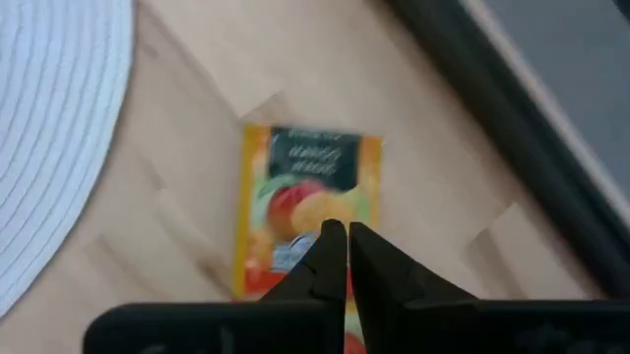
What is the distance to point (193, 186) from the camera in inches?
5.56

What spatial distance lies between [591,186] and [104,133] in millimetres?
222

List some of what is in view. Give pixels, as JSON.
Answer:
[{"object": "orange-yellow sachet", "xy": [294, 258]}]

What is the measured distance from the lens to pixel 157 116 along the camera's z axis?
0.141m

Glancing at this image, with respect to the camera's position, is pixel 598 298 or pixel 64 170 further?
pixel 598 298

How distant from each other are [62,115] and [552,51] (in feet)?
0.799

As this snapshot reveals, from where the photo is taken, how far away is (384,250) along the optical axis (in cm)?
8.2

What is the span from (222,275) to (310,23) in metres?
0.125

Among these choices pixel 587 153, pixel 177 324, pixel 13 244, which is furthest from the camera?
pixel 587 153

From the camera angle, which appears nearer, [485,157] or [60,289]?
[60,289]

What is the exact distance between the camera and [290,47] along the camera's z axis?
151 millimetres

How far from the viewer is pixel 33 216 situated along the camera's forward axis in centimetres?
13.0

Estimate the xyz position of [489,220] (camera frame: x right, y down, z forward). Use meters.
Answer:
(0.087, 0.021, 0.160)

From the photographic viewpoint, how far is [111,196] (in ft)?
0.447

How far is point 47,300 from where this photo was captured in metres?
0.130

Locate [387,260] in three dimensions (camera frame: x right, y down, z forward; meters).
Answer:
(0.017, 0.019, 0.076)

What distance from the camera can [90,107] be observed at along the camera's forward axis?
13.6 centimetres
